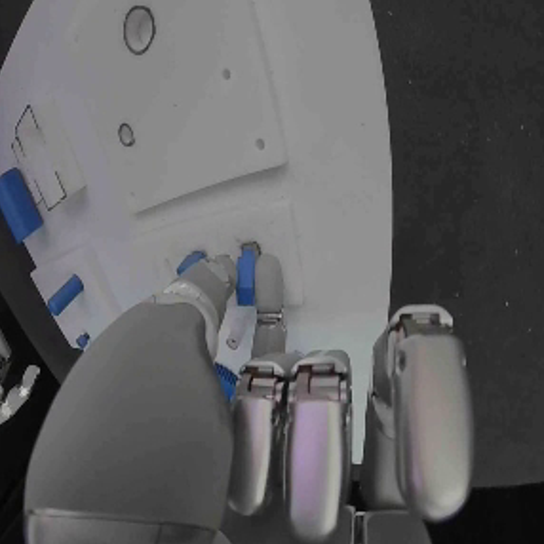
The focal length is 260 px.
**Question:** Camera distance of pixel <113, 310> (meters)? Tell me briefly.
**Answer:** Looking through the camera, pixel <113, 310> is about 0.216 meters away.

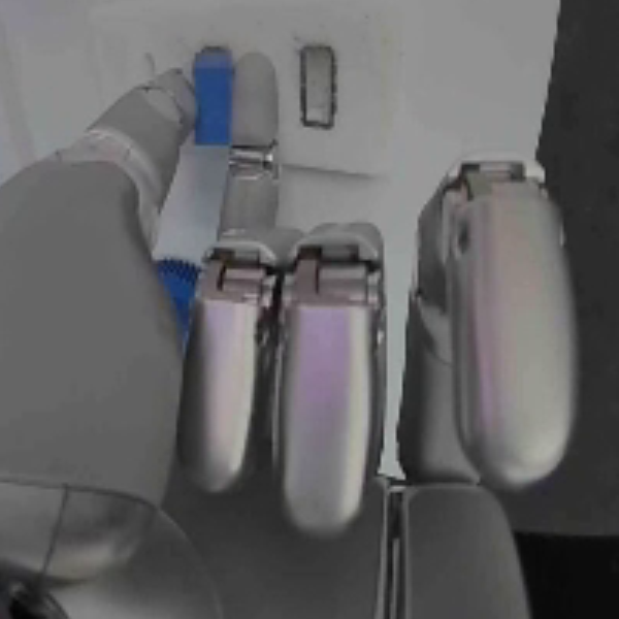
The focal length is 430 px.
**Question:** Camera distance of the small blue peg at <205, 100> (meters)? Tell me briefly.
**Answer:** Looking through the camera, the small blue peg at <205, 100> is about 0.127 meters away.

